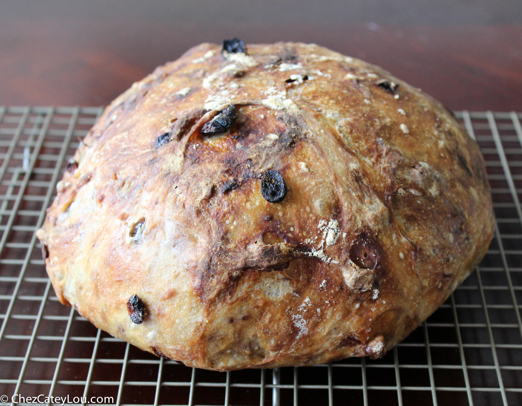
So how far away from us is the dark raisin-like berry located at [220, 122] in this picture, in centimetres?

I'd estimate 36.3 centimetres.

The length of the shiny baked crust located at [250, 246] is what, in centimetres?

I'd put the shiny baked crust located at [250, 246] at 21.5 centimetres.

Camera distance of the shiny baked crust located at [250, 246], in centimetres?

Estimated at 34.4 centimetres.

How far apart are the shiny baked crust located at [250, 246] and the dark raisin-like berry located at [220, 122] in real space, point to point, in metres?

About 0.063 metres.

